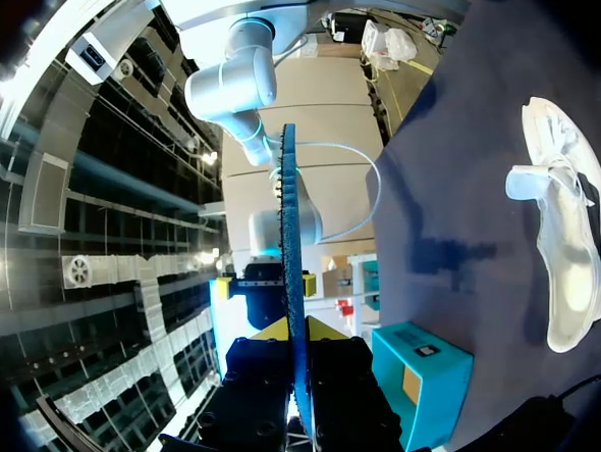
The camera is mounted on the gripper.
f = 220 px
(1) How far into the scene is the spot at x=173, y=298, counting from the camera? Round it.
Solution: 16 ft
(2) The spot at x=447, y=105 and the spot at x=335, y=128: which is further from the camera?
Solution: the spot at x=335, y=128
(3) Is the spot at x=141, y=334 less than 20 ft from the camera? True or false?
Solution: true
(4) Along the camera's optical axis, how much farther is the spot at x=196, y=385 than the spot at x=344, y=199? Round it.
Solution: 8 ft
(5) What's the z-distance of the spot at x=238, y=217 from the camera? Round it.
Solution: 7 ft
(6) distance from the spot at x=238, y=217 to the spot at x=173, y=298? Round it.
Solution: 14 ft
